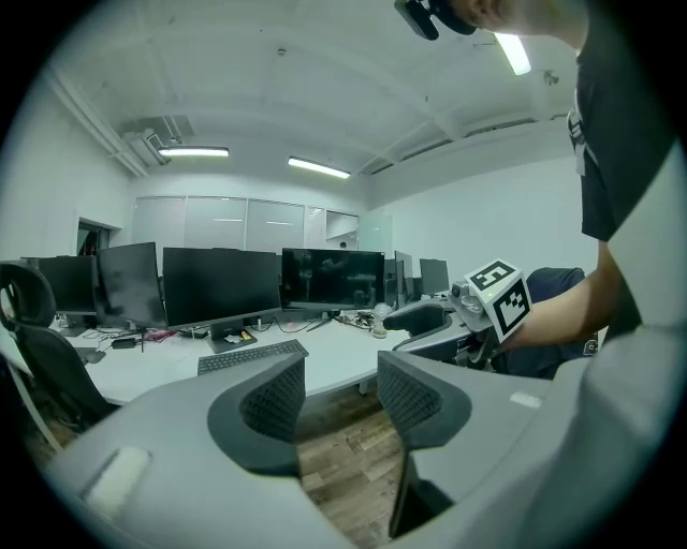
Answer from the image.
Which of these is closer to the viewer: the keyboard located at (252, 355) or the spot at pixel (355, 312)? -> The keyboard located at (252, 355) is in front.
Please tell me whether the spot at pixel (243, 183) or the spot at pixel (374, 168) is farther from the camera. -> The more distant is the spot at pixel (374, 168).
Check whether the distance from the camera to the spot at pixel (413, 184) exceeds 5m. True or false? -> false
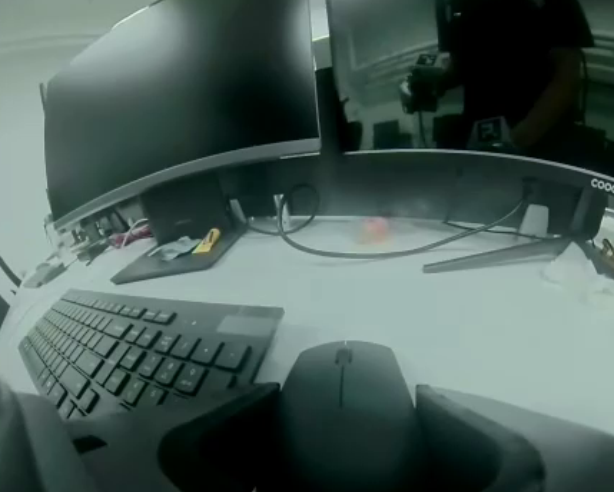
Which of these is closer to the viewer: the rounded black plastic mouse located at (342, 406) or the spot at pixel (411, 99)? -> The rounded black plastic mouse located at (342, 406) is in front.
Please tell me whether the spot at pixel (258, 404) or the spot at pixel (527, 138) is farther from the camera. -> The more distant is the spot at pixel (527, 138).
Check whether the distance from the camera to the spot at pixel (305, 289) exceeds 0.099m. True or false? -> true
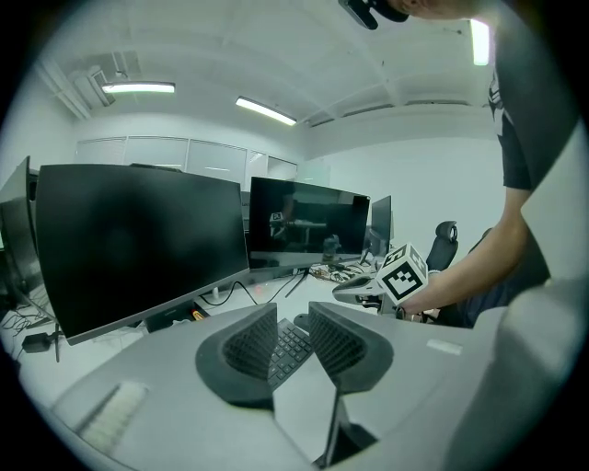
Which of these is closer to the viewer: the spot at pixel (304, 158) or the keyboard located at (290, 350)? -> The keyboard located at (290, 350) is in front.
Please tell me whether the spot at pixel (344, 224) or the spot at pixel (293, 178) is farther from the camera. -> The more distant is the spot at pixel (293, 178).
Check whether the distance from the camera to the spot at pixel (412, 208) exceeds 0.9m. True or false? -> true
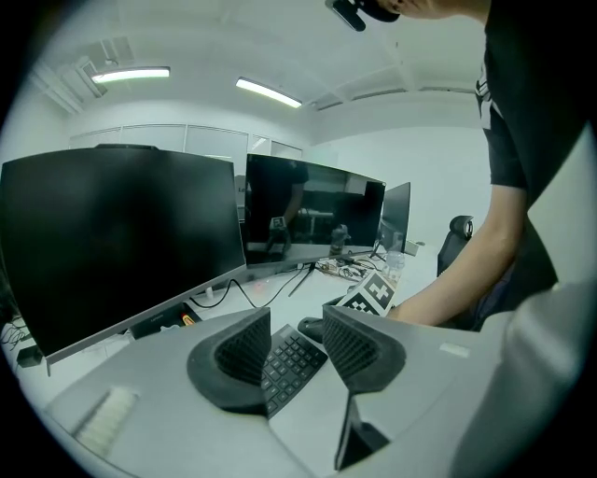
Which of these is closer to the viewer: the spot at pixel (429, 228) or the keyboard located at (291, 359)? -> The keyboard located at (291, 359) is in front.
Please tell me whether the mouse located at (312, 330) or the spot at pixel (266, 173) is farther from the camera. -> The more distant is the spot at pixel (266, 173).
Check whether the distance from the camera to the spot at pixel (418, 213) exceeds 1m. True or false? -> true
